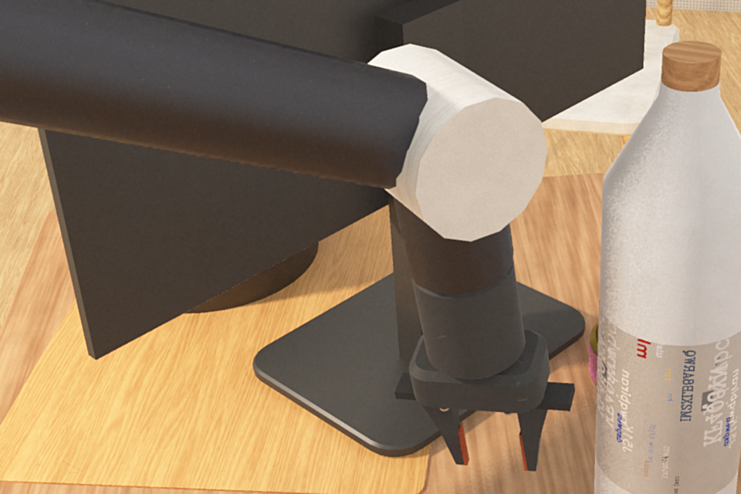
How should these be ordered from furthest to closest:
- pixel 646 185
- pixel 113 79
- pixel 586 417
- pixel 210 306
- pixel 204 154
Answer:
pixel 210 306 > pixel 586 417 > pixel 646 185 > pixel 204 154 > pixel 113 79

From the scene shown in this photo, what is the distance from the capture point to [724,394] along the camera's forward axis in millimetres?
737

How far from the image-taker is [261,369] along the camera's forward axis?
964 millimetres

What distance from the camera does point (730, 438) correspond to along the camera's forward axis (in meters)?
0.761

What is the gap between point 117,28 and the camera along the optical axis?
0.479m

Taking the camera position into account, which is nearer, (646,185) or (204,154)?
(204,154)

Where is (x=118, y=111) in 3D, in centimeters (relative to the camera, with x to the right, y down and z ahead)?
(-9.5, -5.1, 48.3)

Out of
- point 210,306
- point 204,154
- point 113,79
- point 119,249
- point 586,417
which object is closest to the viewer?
point 113,79

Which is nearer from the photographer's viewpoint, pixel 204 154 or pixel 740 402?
pixel 204 154

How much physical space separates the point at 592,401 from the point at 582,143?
205.2 centimetres

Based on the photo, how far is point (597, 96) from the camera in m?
2.057

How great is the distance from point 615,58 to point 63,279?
503 mm

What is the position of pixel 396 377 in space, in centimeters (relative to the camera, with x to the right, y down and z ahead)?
(1.9, 9.6, 94.4)

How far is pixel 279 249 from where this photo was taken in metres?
0.840

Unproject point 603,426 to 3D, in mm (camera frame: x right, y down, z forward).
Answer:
(141, 109, 783)

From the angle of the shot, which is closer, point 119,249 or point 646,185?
point 646,185

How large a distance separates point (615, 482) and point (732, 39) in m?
2.782

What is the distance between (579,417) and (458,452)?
0.723ft

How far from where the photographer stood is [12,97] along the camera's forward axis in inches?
18.20

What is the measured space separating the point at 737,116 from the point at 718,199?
242.3 centimetres

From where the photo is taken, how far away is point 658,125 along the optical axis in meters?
0.679

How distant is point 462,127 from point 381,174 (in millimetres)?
41

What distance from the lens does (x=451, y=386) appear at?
0.655m
